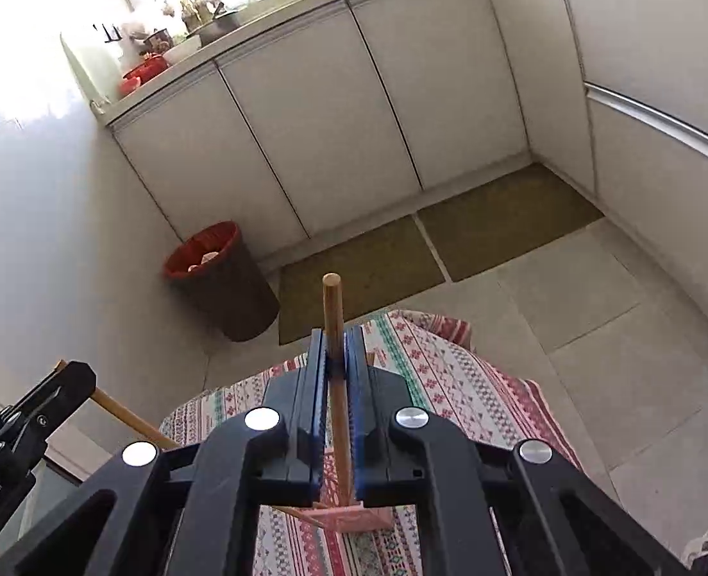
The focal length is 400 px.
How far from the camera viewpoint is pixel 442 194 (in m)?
1.274

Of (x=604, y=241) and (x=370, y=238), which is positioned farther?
(x=370, y=238)

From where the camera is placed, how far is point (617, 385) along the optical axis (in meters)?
0.631

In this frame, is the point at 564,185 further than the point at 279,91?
Yes

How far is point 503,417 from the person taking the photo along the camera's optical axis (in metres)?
0.446

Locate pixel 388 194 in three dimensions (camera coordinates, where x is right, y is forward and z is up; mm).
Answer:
(112, 1249, 298)

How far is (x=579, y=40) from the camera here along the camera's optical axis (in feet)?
2.022

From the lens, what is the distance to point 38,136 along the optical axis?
2.158 feet

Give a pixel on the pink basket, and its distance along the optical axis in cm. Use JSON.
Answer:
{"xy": [344, 518], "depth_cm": 36.2}

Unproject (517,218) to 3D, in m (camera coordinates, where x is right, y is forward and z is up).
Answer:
(0.493, 1.101, 0.200)

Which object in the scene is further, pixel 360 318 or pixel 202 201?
pixel 202 201

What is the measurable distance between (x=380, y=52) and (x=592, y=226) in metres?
0.764

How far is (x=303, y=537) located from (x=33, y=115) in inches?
40.24

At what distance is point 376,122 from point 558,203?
602 mm

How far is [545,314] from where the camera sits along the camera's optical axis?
32.82 inches

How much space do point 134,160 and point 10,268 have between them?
644 mm

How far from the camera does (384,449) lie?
0.074 m

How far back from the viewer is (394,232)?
1.293 meters
